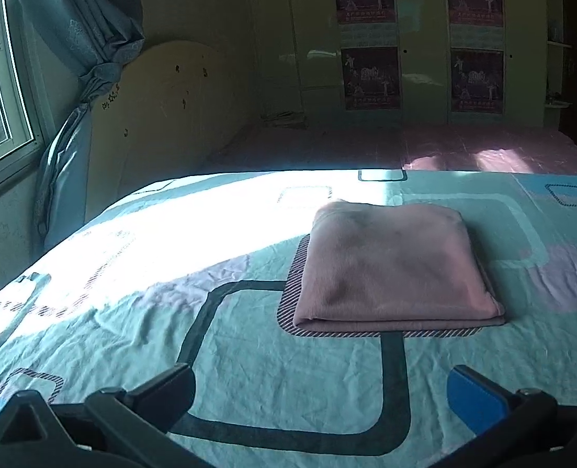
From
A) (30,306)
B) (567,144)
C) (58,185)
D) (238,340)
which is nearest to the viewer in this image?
(238,340)

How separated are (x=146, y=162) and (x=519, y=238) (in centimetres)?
129.3

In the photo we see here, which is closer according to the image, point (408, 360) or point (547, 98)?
point (408, 360)

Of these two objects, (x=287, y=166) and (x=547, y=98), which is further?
(x=547, y=98)

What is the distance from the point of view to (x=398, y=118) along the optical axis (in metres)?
2.629

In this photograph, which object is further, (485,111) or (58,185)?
(485,111)

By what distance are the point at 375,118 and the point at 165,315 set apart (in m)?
2.505

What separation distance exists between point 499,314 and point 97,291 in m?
0.558

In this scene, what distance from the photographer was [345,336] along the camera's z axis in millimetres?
414

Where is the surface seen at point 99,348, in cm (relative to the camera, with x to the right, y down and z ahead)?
(-23.9, 13.6, 43.1)

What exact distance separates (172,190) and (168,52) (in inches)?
37.58

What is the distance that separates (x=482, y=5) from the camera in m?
2.067

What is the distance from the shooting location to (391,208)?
631 millimetres

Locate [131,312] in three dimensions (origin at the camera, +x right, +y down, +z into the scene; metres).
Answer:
(-0.217, 0.102, 0.495)

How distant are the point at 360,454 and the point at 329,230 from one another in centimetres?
35.8

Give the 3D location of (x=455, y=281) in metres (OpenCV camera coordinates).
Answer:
(0.212, 0.058, 0.463)

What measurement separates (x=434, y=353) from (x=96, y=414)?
0.359 metres

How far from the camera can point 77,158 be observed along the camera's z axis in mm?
1000

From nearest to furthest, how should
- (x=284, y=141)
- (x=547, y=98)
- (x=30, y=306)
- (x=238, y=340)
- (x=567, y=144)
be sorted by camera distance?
1. (x=238, y=340)
2. (x=30, y=306)
3. (x=567, y=144)
4. (x=284, y=141)
5. (x=547, y=98)

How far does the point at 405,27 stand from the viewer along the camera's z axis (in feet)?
7.548

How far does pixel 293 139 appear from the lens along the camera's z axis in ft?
6.944

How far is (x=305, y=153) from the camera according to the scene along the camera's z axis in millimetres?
1894

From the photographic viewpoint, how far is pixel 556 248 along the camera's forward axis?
0.495 meters
